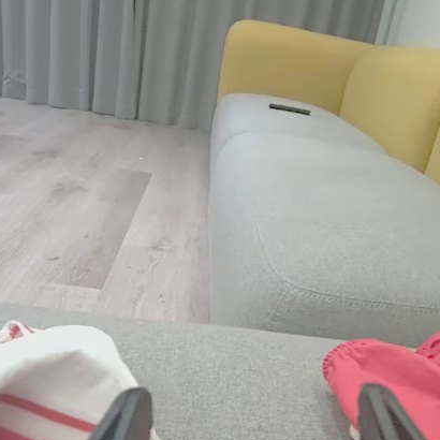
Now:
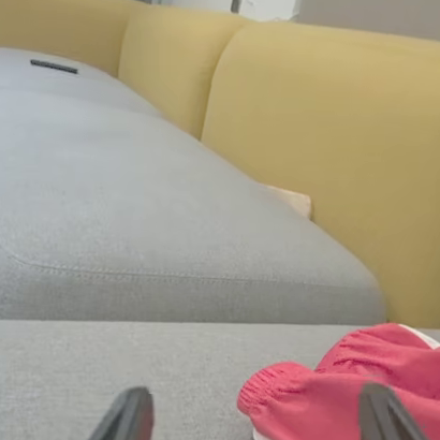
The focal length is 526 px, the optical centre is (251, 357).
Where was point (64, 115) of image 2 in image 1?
[309, 154]
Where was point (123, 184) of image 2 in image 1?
[373, 219]
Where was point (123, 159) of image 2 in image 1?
[368, 195]
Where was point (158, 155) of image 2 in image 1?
[397, 191]
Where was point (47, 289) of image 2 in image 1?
[313, 311]
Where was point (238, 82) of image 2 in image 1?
out of view
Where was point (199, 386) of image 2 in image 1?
out of view
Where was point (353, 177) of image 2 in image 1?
out of view
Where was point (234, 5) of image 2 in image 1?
out of view
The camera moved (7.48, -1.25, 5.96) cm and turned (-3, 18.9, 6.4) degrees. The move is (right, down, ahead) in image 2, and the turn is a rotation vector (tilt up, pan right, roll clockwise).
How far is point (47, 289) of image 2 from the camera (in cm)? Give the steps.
In image 1: (313, 311)
Lens distortion: small
Corrected for the turn = (313, 311) rotated by (3, -18.9, -6.4) degrees = (130, 285)
Shift in x = 130 − 47 = 83 px
Pixels from centre = 130 − 251 = -121 px
Depth = (focal length × move right − pixels from centre × move ahead) / shift = (526 × 7.48 − (-121) × 5.96) / 83 = (3934.48 − (-721.16)) / 83 = 4655.64 / 83 = 56.1 cm
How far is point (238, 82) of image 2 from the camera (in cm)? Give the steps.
In image 1: out of view, so can't triangulate
Depth ≈ 135.8 cm
